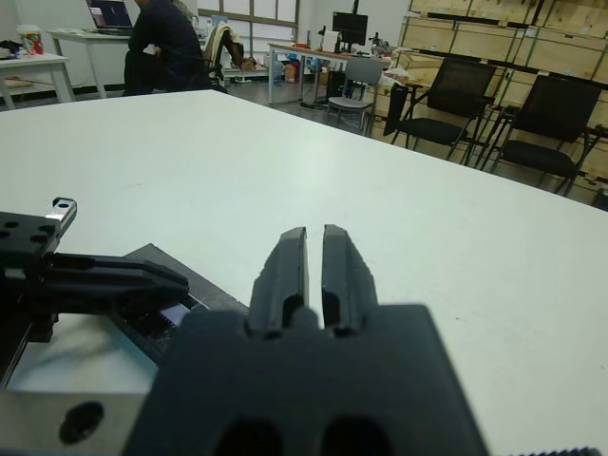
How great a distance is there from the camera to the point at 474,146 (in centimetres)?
215.8

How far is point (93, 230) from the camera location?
275 millimetres

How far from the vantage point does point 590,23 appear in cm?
163.8

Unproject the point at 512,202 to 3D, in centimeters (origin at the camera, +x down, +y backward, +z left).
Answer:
(-6.3, -43.3, -30.6)

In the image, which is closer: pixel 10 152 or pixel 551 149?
pixel 10 152

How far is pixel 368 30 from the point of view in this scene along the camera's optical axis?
3.509m

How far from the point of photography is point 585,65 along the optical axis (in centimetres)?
171.1

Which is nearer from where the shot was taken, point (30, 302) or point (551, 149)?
point (30, 302)

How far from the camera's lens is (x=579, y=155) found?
5.920 ft

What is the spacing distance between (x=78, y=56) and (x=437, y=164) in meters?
3.742

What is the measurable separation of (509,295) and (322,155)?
0.364 meters

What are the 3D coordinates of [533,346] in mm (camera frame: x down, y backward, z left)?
(82, -223, -175)

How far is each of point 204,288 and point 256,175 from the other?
9.82 inches

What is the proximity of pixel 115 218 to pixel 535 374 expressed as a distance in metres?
0.400

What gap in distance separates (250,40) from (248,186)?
514.6cm

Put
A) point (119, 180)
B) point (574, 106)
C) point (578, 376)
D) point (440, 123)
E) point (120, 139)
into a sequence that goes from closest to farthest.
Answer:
point (578, 376)
point (119, 180)
point (120, 139)
point (574, 106)
point (440, 123)

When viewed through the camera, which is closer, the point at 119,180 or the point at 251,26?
the point at 119,180

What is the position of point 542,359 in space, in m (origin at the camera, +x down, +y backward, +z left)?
(0.089, -0.213, -0.176)

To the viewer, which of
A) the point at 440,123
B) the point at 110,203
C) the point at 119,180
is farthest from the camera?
the point at 440,123

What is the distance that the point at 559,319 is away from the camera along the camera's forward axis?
248mm

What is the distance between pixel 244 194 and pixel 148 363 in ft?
0.770

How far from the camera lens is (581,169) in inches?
72.97

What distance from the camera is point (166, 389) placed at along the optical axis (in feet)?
0.157
